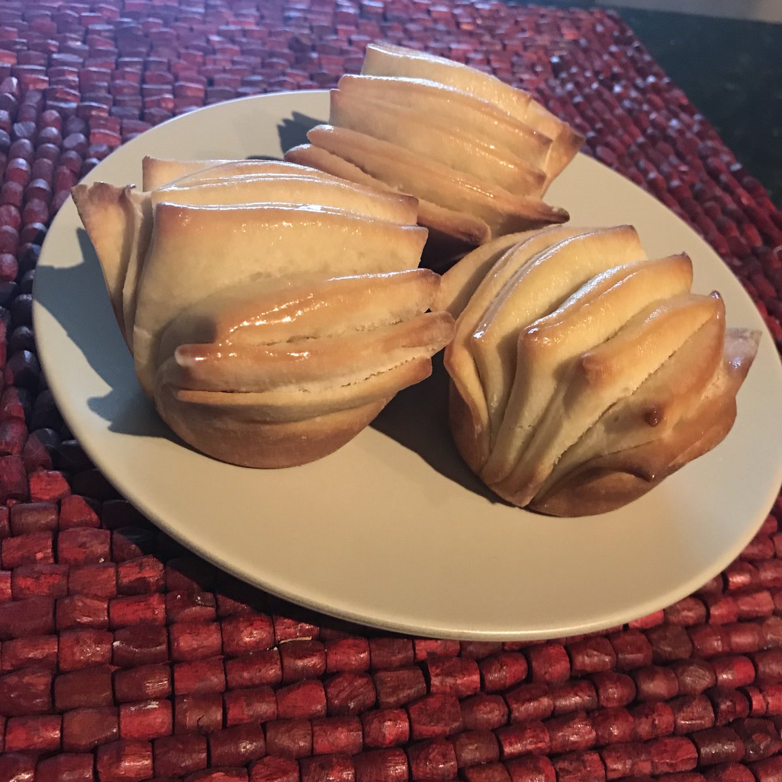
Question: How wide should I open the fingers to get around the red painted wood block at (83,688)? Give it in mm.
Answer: 8

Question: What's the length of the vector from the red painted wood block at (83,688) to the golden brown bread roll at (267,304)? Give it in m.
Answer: 0.094

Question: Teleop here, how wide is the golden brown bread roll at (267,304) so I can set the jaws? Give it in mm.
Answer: 89

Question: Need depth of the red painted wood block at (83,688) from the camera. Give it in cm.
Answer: 24.0

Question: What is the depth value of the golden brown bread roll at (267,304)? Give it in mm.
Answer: 247

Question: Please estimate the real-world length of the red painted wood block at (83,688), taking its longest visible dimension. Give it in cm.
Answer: 1.3

